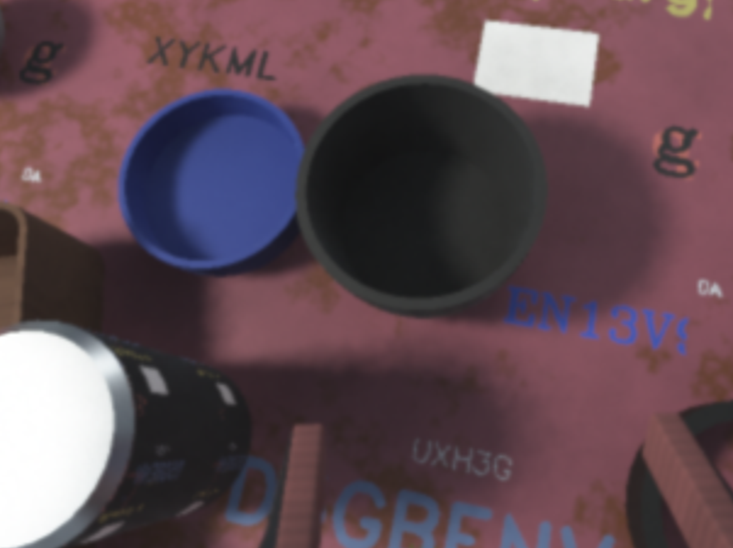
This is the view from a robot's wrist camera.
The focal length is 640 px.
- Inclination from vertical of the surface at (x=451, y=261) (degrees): 90°
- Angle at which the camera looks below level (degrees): 74°
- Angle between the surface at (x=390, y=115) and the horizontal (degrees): 84°
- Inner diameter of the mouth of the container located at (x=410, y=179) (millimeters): 94 mm
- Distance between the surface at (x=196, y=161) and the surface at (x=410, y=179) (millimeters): 110 mm
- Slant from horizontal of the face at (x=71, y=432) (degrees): 0°
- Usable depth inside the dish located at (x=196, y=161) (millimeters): 19 mm
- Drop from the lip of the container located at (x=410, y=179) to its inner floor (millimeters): 54 mm
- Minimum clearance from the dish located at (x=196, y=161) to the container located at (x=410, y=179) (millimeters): 8 mm
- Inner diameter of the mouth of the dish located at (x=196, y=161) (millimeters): 85 mm
